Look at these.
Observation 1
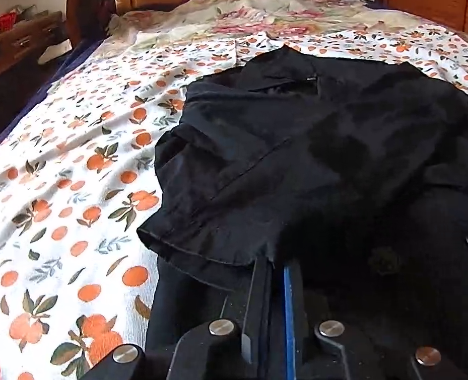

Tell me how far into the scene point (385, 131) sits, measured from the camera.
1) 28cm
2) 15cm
1
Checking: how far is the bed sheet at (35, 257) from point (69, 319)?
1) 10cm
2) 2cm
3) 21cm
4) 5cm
1
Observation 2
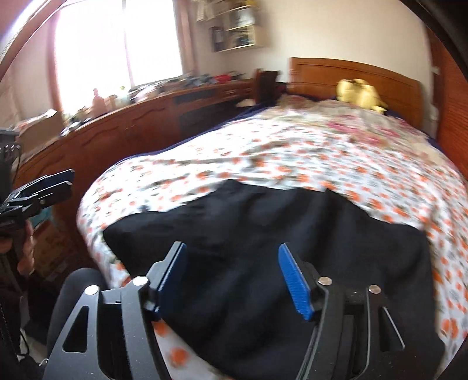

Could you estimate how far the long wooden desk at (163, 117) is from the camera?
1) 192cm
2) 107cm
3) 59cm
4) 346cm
2
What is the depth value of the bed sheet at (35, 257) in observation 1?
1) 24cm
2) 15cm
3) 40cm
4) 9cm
1
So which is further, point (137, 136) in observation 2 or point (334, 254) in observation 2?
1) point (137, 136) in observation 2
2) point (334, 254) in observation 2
1
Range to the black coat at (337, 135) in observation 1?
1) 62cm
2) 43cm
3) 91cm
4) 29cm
4
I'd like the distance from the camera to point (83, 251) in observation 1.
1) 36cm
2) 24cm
2
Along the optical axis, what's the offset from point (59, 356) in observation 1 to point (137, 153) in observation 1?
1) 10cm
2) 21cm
2
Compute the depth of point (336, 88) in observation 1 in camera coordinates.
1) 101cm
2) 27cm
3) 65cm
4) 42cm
4
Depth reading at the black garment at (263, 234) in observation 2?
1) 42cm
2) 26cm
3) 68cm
2
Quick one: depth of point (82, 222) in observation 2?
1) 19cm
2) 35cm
2
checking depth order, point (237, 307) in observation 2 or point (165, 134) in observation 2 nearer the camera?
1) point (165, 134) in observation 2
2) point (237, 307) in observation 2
2
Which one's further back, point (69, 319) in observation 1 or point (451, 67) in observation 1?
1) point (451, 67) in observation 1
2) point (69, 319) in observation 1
1
